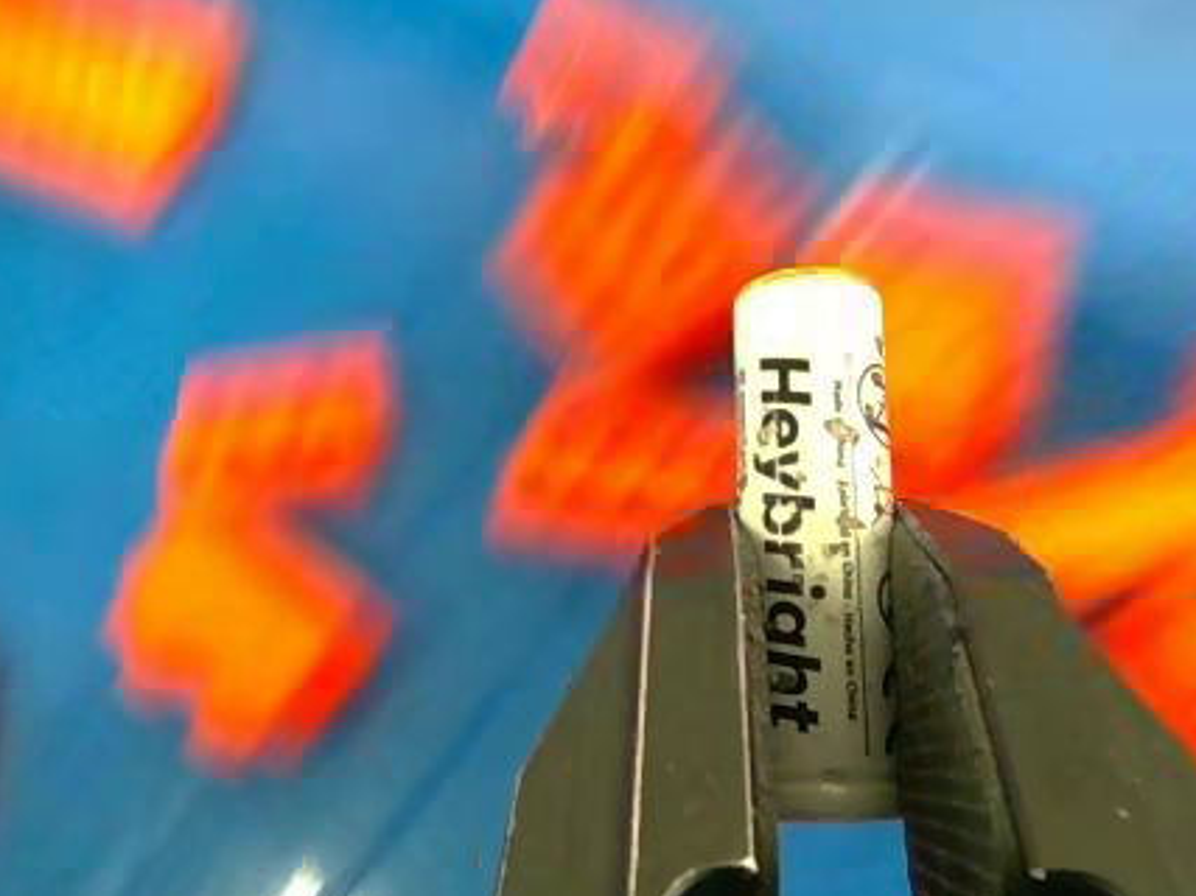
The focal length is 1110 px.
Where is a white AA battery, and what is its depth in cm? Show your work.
Location: (813, 480)
Opposite edges: (810, 269), (821, 818)
Apparent span = sqrt((821 - 810)**2 + (818 - 269)**2) = 549 px
Real span ~ 4.7 cm
Distance = focal length * real span / apparent span = 1110 * 4.7 / 549 = 9.5 cm
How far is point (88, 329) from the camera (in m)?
0.20
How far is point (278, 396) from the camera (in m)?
0.19
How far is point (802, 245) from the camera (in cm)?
18.3
